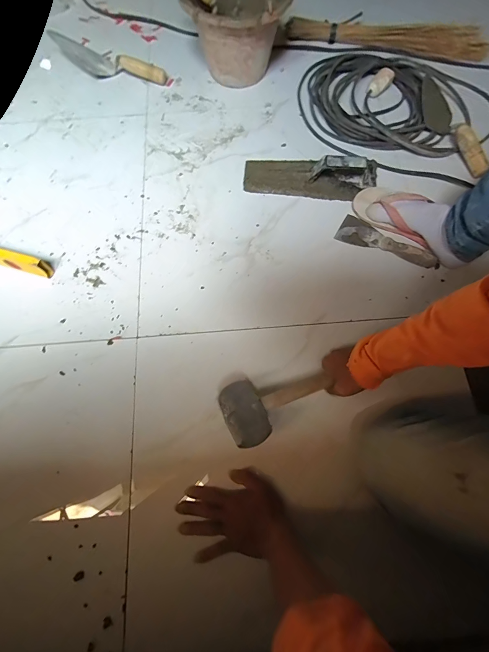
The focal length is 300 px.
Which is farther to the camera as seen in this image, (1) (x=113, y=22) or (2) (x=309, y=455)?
(1) (x=113, y=22)

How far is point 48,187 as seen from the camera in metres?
0.72

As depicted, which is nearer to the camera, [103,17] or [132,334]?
[132,334]

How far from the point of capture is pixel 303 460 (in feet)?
1.70

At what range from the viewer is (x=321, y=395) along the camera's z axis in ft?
1.78

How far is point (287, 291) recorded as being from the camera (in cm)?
61.7

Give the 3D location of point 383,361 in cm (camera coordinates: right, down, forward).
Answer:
(18.9, 4.9, 41.0)

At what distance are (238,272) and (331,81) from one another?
61.6 centimetres

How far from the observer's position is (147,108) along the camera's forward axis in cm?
79.8

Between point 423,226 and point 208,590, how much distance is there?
779 mm

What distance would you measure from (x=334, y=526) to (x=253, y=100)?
3.202ft

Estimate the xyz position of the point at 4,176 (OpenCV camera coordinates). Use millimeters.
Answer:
(-581, -362, 729)

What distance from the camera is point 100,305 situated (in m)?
0.60

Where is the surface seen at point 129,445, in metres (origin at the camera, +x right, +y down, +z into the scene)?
(-0.198, 0.205, 0.519)

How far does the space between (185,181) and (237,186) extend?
12.5cm

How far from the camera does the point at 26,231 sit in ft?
2.21

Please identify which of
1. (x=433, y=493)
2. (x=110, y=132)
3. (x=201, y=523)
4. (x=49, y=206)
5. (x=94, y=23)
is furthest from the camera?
(x=94, y=23)

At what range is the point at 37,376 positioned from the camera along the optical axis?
0.56 meters

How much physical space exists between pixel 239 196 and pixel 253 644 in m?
0.85

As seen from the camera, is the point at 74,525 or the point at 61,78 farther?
the point at 61,78

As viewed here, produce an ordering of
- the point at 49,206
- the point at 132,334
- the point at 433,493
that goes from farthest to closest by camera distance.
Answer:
the point at 49,206 > the point at 132,334 > the point at 433,493

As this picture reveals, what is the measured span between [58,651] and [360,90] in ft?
4.27

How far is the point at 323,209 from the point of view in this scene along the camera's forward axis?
676 mm
